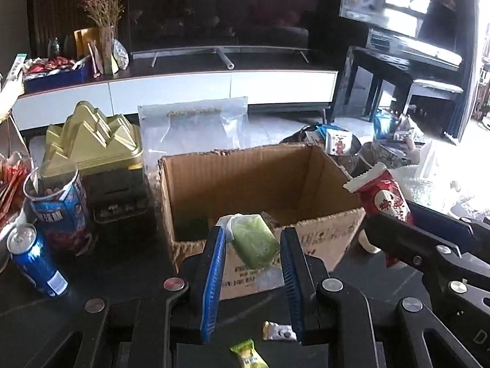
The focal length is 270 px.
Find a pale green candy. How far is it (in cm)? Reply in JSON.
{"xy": [254, 243], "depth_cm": 11.9}
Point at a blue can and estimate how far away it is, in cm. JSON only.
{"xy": [33, 259], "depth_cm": 23.9}
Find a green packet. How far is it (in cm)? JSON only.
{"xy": [254, 365], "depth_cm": 25.9}
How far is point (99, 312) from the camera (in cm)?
6.2
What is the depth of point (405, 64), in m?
1.503
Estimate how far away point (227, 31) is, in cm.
146.5
